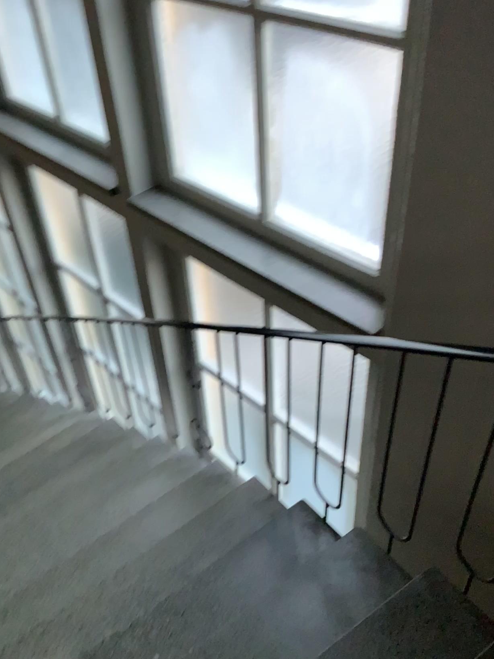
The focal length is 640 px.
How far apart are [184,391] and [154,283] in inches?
29.6

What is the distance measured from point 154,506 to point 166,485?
0.17 metres

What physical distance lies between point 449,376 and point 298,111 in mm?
1097

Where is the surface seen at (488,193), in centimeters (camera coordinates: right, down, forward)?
(62, -35, 167)

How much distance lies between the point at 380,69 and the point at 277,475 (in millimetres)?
2182

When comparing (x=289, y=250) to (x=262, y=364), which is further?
(x=262, y=364)

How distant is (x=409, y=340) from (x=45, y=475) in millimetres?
2682

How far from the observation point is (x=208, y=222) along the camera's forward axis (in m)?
2.98

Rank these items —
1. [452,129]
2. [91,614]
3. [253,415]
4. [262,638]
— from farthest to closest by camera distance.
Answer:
[253,415] → [91,614] → [262,638] → [452,129]

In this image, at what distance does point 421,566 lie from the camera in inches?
106

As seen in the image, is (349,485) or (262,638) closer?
(262,638)

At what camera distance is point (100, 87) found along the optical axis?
113 inches

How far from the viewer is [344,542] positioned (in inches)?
92.3

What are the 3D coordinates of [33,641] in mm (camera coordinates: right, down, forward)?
(-805, 1179, 2405)

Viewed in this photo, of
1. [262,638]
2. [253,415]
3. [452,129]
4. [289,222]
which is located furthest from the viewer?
[253,415]

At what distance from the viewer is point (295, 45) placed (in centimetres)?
223

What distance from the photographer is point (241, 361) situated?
11.8 feet

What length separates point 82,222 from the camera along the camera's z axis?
4.48 metres

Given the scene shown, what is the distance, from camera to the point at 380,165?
86.9 inches

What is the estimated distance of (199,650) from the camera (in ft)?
6.72

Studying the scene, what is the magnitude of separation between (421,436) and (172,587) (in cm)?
110

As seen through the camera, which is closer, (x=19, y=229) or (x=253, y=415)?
(x=253, y=415)

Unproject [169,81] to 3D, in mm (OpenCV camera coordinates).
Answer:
(-345, -1100, 2864)
